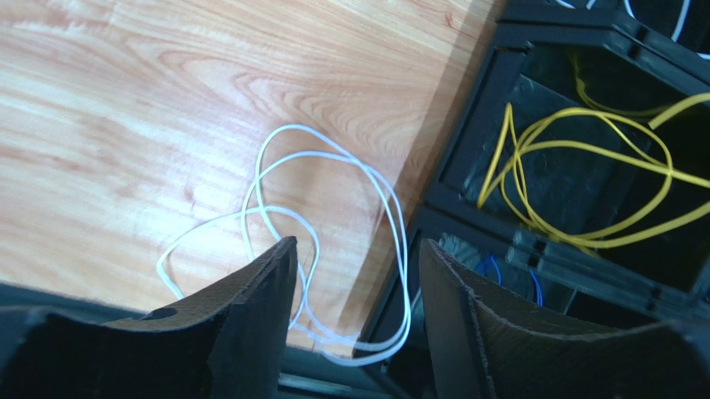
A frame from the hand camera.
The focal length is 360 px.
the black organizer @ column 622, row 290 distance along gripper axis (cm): 1.6
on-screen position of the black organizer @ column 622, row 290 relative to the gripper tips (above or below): below
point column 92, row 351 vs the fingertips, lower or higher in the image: lower
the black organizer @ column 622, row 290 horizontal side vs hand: right
